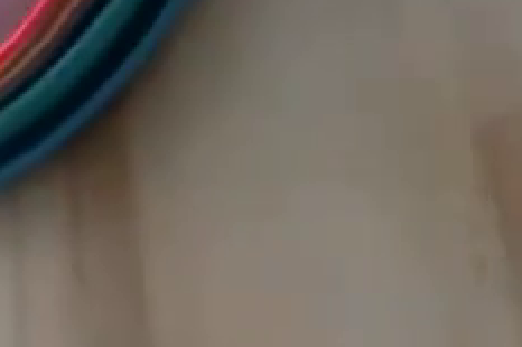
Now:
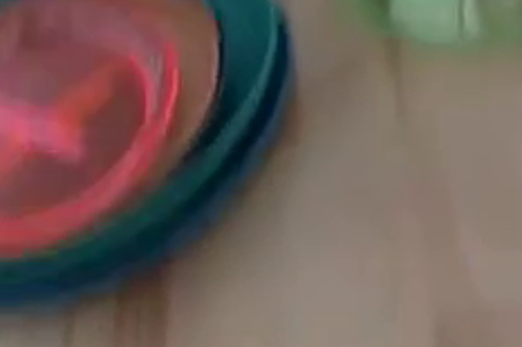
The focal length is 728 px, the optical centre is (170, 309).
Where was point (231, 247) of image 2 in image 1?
[197, 76]
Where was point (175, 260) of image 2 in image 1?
[130, 107]
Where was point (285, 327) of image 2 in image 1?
[282, 172]
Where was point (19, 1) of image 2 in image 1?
out of view
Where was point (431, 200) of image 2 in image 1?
out of view
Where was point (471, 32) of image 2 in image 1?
out of view
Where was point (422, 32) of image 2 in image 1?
out of view
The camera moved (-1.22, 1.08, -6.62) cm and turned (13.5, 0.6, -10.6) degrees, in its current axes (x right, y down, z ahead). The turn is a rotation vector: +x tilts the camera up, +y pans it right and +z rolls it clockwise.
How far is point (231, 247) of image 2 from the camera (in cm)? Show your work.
Same point in image 1: (197, 76)
Lens distortion: small
Without the rotation = (197, 76) rotated by (-13.5, -0.6, 10.6) degrees = (213, 262)
Parallax in x = 213 - 231 = -18 px
Pixels from centre = 213 - 170 = 43 px
Depth = (focal length * move right - pixels from centre * move ahead) / parallax = (728 * (-1.22) - 43 * (-6.62)) / (-18) = (-888.16 - (-284.66)) / (-18) = -603.5 / (-18) = 33.5 cm
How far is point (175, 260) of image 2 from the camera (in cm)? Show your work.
Same point in image 1: (130, 107)
Lens distortion: small
Without the rotation = (130, 107) rotated by (-13.5, -0.6, 10.6) degrees = (145, 278)
Parallax in x = 145 - 175 = -30 px
Pixels from centre = 145 - 170 = -25 px
Depth = (focal length * move right - pixels from centre * move ahead) / parallax = (728 * (-1.22) - (-25) * (-6.62)) / (-30) = (-888.16 - 165.5) / (-30) = -1053.66 / (-30) = 35.1 cm
